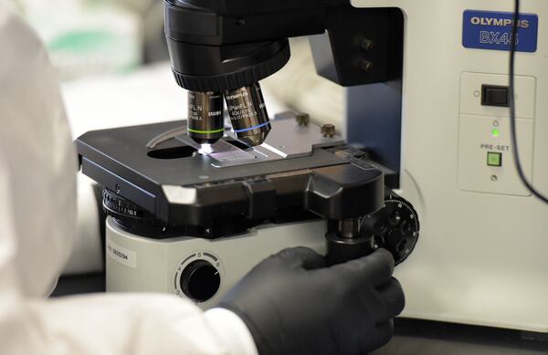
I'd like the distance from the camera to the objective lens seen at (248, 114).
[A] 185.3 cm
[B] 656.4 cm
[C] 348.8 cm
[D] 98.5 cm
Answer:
[D] 98.5 cm
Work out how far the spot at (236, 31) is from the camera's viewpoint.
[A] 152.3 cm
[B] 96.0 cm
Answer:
[B] 96.0 cm
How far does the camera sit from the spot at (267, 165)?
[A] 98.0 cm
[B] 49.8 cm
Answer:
[A] 98.0 cm
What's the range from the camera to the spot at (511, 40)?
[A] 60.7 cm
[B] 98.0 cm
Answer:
[B] 98.0 cm
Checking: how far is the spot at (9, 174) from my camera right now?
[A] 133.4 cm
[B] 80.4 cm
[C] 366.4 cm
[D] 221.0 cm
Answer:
[B] 80.4 cm
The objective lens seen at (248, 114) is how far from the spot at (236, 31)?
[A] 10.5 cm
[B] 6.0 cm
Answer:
[B] 6.0 cm
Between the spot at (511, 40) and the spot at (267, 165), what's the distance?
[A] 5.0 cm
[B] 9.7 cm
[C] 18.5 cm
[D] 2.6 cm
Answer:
[C] 18.5 cm
